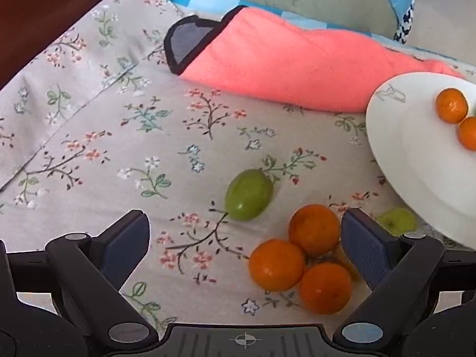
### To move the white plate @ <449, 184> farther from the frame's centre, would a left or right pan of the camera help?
Left

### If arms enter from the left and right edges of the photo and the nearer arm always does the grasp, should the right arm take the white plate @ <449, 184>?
Yes

